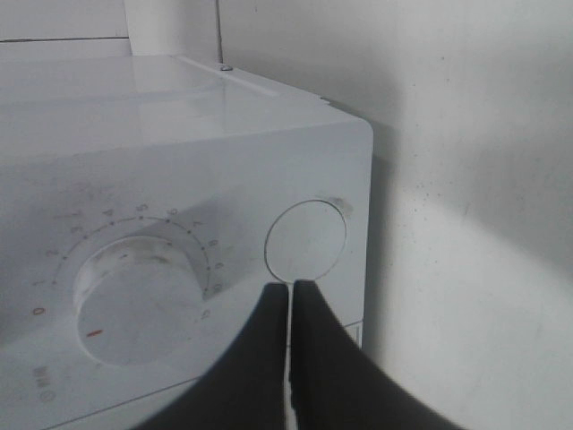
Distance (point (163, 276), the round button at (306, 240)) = 0.059 metres
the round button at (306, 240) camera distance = 0.171 metres
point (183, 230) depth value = 0.148 metres
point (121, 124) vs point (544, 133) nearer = point (544, 133)
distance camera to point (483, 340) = 0.158 metres
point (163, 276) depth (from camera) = 0.133 metres
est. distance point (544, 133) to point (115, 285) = 0.128 metres
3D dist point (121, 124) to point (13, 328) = 0.073 metres
